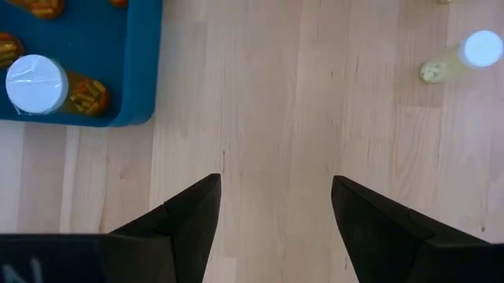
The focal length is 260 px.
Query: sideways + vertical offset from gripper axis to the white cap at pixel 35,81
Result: 17.9 centimeters left and 3.5 centimeters up
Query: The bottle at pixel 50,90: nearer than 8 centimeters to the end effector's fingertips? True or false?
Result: false
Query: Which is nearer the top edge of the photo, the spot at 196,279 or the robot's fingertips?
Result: the robot's fingertips
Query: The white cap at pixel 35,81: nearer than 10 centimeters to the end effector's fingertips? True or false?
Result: false
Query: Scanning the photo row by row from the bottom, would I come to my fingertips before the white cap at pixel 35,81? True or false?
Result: true
